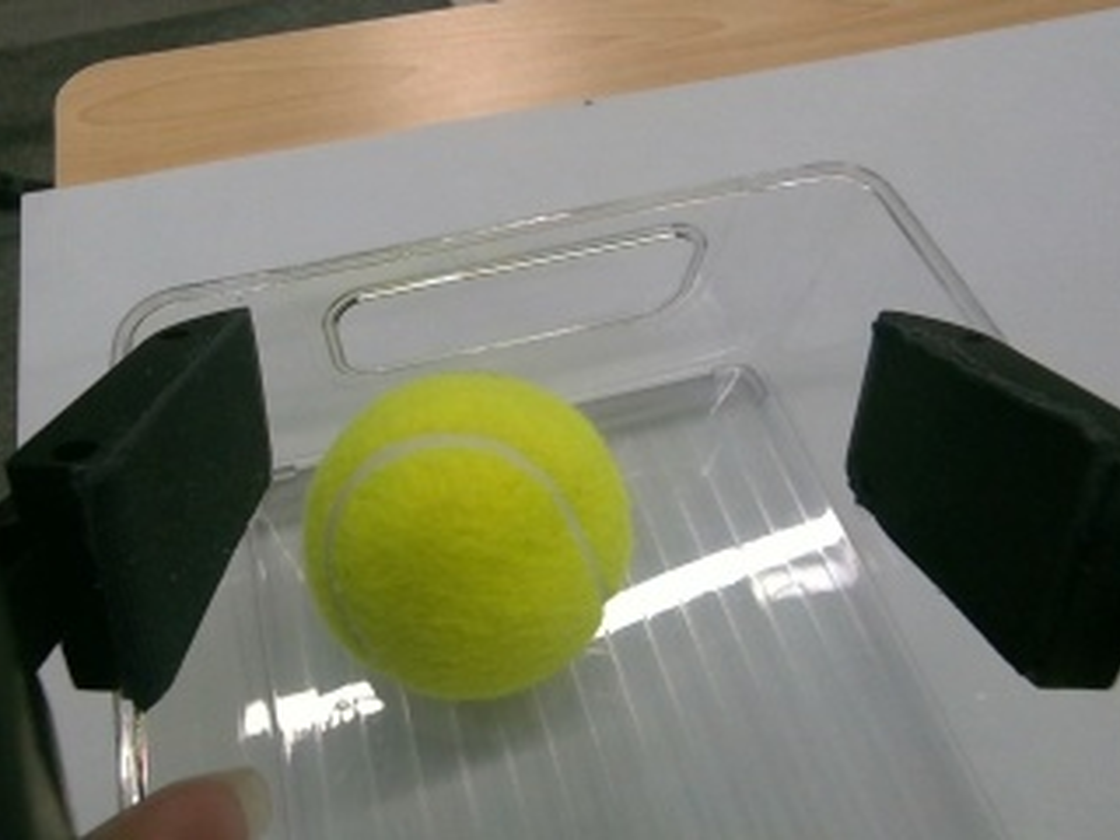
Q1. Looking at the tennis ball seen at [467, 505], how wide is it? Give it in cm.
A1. 5.8

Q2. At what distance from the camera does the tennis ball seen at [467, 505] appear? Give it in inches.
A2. 5.0

